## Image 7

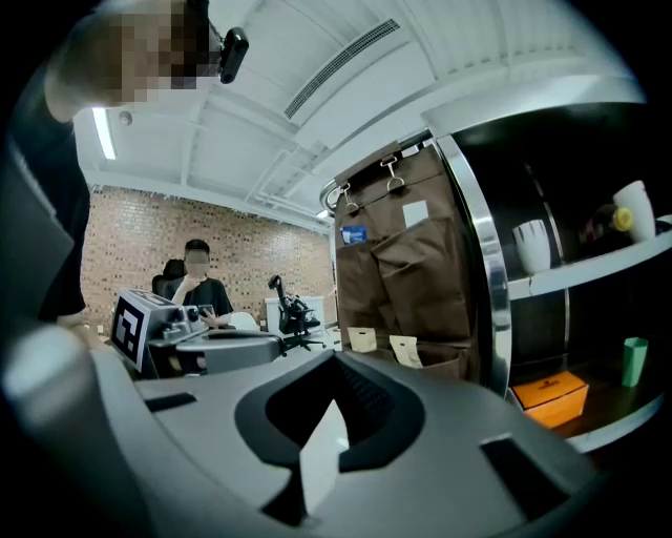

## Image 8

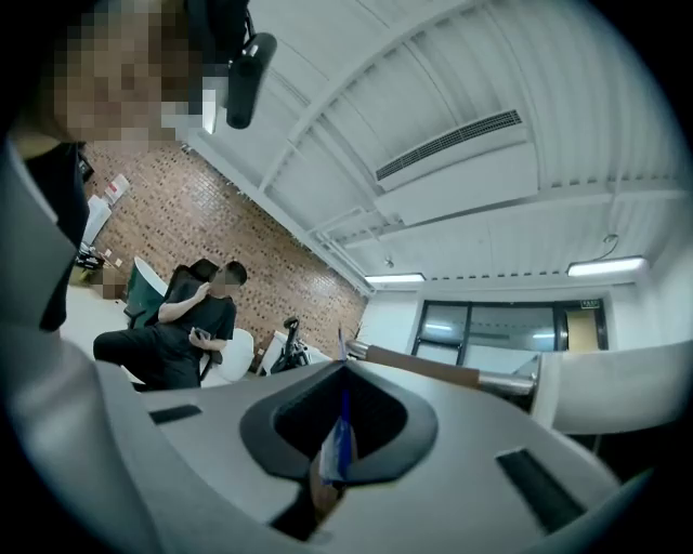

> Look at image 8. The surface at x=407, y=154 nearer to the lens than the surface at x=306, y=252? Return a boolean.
True
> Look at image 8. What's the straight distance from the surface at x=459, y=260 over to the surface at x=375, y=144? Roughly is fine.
208cm.
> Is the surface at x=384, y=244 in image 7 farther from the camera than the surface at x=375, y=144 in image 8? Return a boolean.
False
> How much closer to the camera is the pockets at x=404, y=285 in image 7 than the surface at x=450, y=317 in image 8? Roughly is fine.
253cm.
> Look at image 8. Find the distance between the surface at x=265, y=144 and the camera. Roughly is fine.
179cm.
